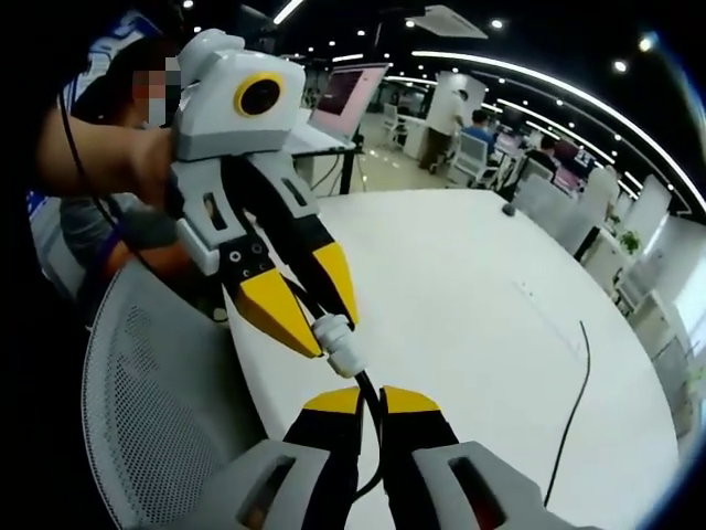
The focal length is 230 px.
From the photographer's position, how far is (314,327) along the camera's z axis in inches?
4.32

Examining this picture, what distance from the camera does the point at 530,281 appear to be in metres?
0.509

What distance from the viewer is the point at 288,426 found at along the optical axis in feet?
0.704

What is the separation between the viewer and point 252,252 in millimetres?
105

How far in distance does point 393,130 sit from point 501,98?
344.3 centimetres

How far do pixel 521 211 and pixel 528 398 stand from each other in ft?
3.387

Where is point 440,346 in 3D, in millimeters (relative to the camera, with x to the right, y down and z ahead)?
(119, 110, 332)

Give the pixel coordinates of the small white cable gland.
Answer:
(334, 343)

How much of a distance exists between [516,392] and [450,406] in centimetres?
13.2

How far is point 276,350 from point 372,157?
3.729m

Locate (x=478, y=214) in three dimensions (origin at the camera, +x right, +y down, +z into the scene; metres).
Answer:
(0.408, -0.211, 0.739)

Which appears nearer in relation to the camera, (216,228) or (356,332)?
(216,228)

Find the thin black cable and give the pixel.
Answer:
(364, 384)

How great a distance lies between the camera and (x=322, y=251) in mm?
129

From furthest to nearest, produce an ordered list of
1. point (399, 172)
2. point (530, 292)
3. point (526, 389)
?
point (399, 172), point (530, 292), point (526, 389)

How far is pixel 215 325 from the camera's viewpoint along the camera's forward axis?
0.979 feet

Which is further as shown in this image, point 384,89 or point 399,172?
point 384,89

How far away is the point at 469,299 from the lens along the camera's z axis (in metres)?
0.417

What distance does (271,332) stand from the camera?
10.5 centimetres
